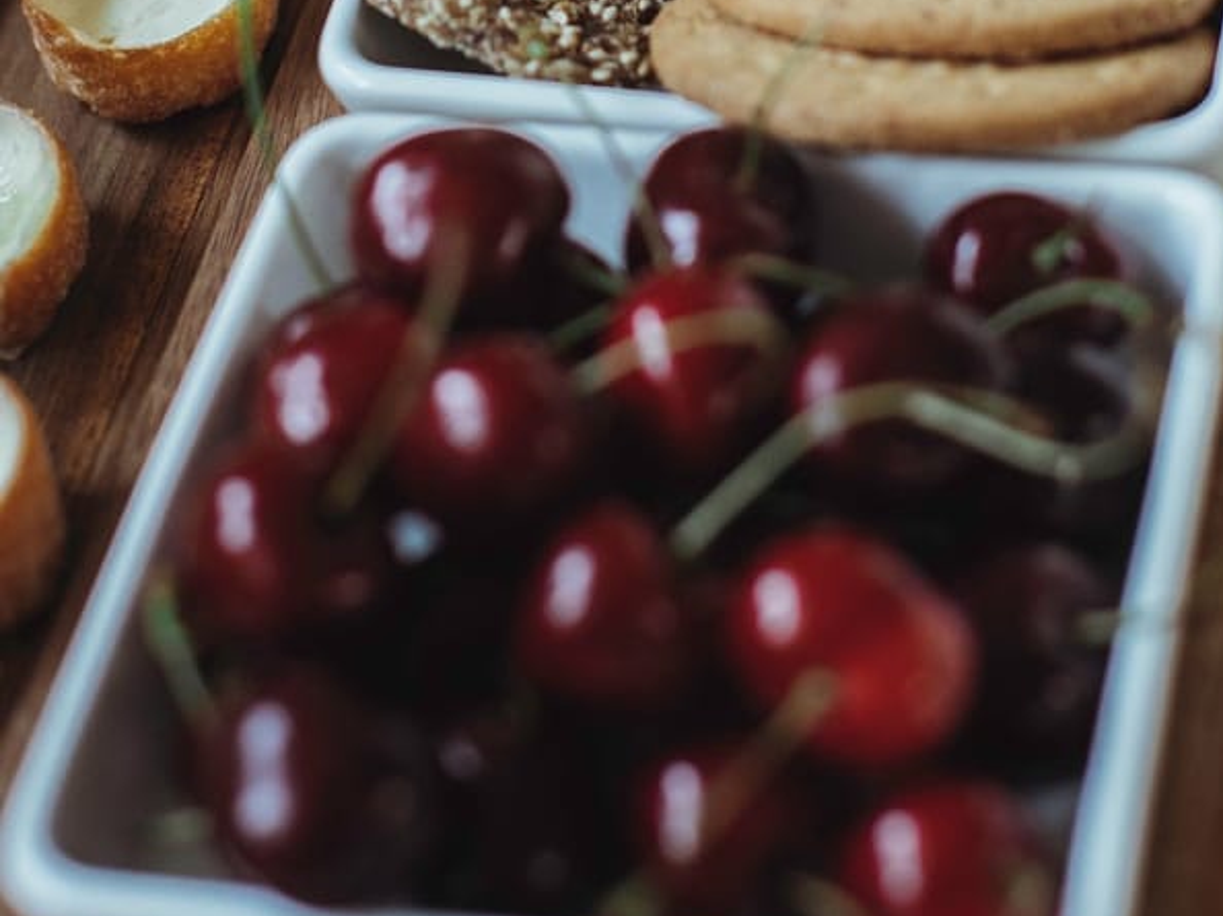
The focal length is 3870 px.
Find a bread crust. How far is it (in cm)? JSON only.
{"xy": [151, 62], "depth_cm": 48.6}
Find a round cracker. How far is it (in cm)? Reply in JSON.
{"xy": [919, 89], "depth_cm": 43.8}
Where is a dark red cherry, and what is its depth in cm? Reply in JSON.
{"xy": [853, 645], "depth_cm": 38.3}
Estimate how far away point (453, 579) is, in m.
0.402
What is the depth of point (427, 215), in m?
0.424
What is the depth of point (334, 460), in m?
0.402
